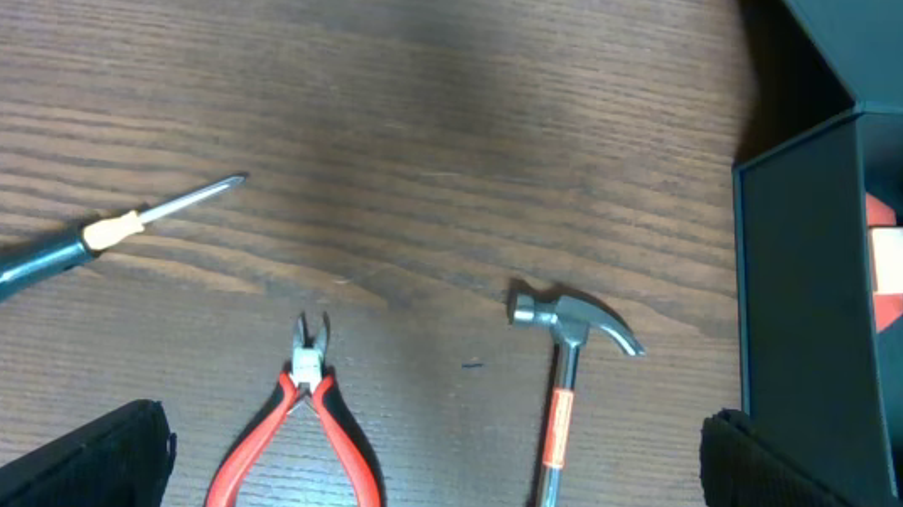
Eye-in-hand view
<question>Is the hammer at (571, 315) inside a full-height crop that spans from the image's right edge to the gripper?
A. yes B. no</question>
<answer>A</answer>
<question>Relative to the pliers at (305, 379), is steering to the right a move toward or away from it?
A. toward B. away from</question>
<answer>B</answer>
<question>If the pliers at (305, 379) switched sides relative to the gripper, would it end up on the camera's left?
A. no B. yes</question>
<answer>A</answer>
